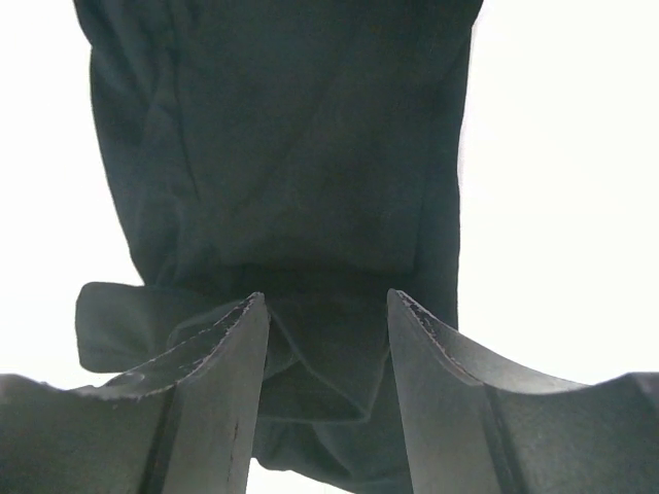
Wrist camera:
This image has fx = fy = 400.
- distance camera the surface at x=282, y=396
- The surface at x=282, y=396 sits about 0.202 m away.
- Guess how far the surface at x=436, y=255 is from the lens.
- It's 0.214 m away.
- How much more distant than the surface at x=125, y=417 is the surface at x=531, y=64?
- Looks like 0.151 m.
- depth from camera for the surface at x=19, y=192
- 0.347 m from the camera.
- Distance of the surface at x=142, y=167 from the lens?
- Its depth is about 0.252 m.
